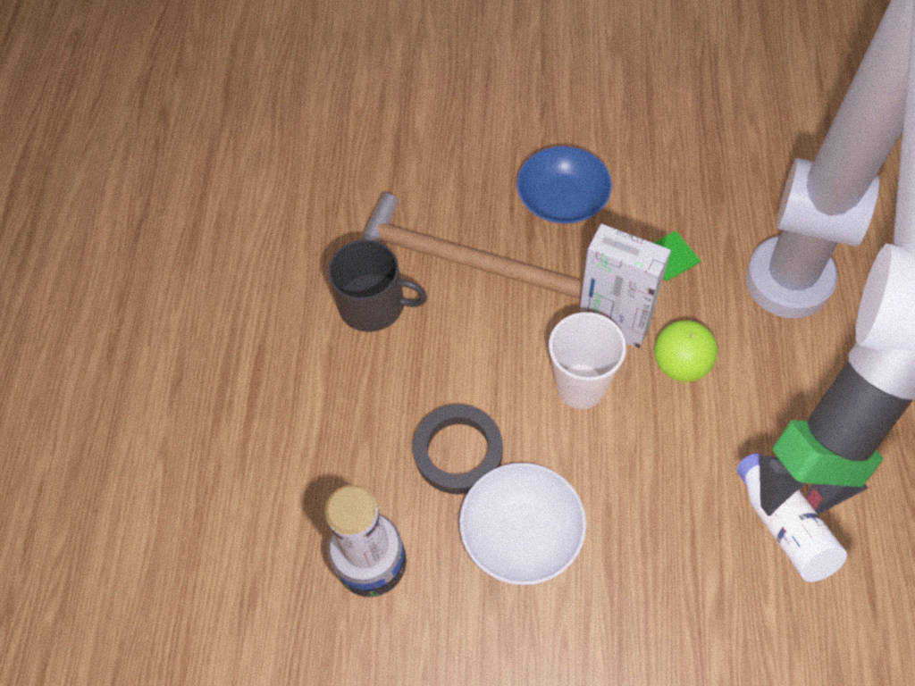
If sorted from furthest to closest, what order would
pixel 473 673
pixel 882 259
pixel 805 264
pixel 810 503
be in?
pixel 805 264
pixel 473 673
pixel 810 503
pixel 882 259

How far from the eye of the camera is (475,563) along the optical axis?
121.9 centimetres

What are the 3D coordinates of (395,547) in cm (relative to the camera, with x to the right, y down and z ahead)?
(-7.0, 23.2, 116.0)

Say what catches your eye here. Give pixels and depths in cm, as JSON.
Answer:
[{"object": "can", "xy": [357, 526], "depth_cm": 103.4}, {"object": "mug", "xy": [366, 279], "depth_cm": 140.5}]

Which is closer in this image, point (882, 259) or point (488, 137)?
point (882, 259)

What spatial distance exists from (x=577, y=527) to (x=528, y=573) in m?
0.079

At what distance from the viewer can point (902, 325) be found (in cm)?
80.8

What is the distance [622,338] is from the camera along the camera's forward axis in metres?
1.225

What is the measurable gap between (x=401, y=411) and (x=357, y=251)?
0.221 m

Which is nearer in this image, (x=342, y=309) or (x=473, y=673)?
(x=473, y=673)

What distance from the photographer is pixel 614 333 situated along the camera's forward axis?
1.241 metres

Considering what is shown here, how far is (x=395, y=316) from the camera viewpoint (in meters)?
1.368

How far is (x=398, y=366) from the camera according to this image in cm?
134.5

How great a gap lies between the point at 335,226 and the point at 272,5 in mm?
452

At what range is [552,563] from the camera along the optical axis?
120.2 centimetres

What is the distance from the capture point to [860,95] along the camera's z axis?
990 mm

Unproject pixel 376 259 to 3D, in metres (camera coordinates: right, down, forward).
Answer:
(-0.108, -0.112, 1.372)

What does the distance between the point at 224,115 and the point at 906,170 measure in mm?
1042
